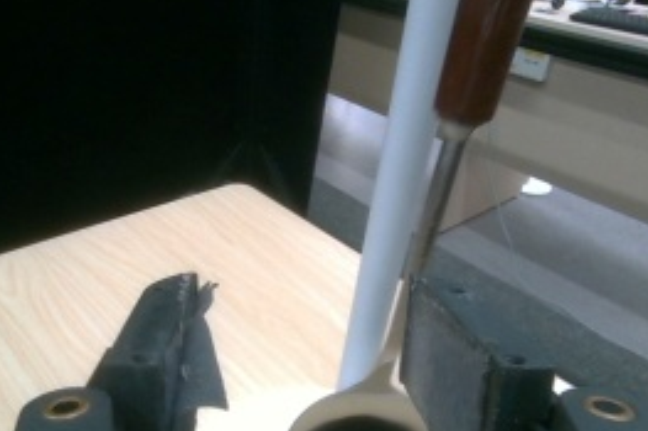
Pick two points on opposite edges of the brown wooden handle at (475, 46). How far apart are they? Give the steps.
Real span ≈ 1.5 cm
Edge pixels: (451, 39), (510, 58)
Span in pixels = √((510 - 451)² + (58 - 39)²) = 62 px
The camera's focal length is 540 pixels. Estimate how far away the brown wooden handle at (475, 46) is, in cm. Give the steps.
Distance from the camera = focal length · real span / span in pixels = 540 · 1.5 / 62 = 13.1 cm
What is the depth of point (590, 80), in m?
1.34
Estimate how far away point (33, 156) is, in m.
1.23
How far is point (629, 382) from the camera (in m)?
1.33
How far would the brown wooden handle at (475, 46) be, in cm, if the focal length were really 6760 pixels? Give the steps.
Distance from the camera = focal length · real span / span in pixels = 6760 · 1.5 / 62 = 163.5 cm
